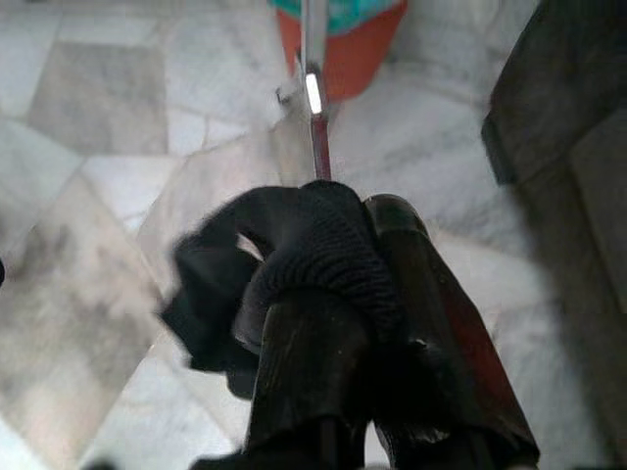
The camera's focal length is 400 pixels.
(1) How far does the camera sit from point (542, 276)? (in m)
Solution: 0.73
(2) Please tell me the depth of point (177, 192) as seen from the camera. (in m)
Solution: 0.74
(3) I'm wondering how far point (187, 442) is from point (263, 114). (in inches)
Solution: 24
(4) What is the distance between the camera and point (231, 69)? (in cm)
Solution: 81
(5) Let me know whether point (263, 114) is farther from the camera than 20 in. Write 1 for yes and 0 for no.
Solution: 1
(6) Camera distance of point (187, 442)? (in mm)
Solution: 636
